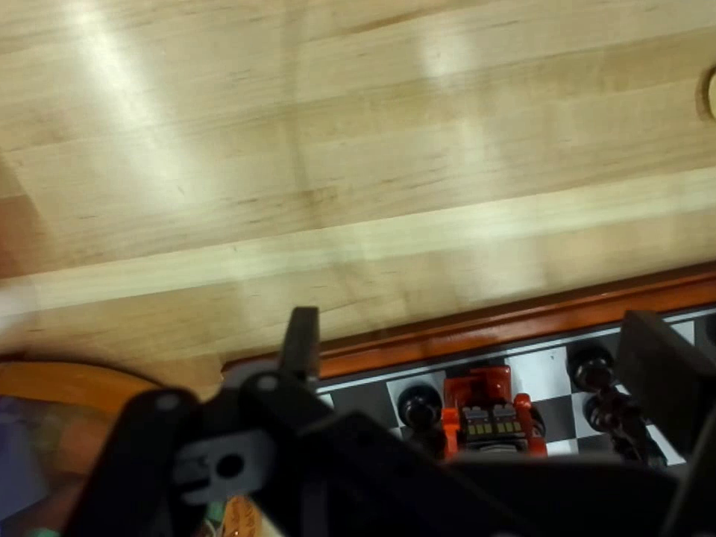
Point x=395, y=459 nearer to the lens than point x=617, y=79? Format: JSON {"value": true}
